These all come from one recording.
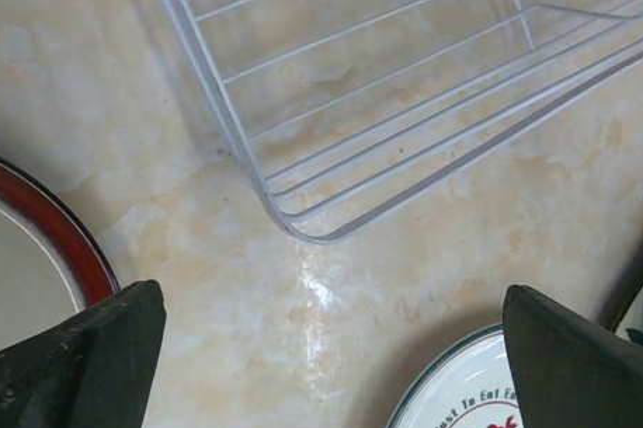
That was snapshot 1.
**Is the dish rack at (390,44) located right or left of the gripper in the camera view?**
Right

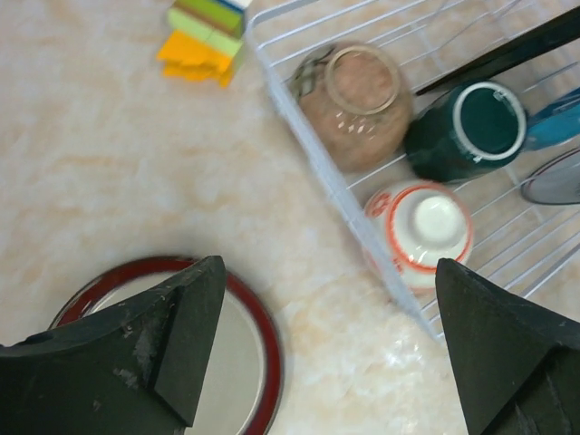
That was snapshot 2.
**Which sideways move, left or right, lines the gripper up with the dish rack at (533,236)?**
Right

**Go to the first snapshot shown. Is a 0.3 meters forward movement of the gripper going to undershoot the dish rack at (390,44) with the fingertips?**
No

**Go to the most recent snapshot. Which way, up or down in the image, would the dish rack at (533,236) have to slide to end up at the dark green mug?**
Up

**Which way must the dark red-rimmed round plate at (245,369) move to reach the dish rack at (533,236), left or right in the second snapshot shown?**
Right

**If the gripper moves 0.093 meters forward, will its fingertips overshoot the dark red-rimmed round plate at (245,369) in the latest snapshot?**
Yes

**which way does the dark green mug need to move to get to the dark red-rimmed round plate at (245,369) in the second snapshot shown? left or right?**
Left

